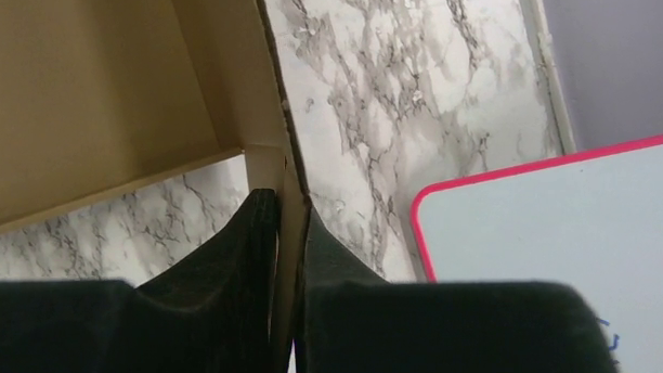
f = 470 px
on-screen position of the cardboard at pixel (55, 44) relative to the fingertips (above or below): Above
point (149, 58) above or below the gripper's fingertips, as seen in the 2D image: Above
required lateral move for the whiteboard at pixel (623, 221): Right
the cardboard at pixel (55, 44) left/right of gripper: Left
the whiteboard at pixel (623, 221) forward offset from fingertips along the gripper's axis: 7.9 centimeters
